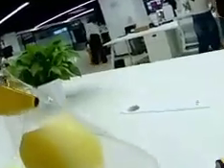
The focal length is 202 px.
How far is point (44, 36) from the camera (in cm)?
535.6
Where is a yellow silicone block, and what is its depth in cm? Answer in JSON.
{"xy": [61, 157], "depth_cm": 14.5}
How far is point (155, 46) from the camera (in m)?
3.051
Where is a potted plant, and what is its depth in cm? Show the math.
Location: (38, 61)
Edge pixels: (25, 50), (68, 78)
Span in the image = sqrt((68 - 25)^2 + (78 - 50)^2) = 51 px
Actual span ≈ 23.4 cm
Depth = focal length * actual span / span in the image = 202 * 23.4 / 51 = 92.7 cm
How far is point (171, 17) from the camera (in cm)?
468.5
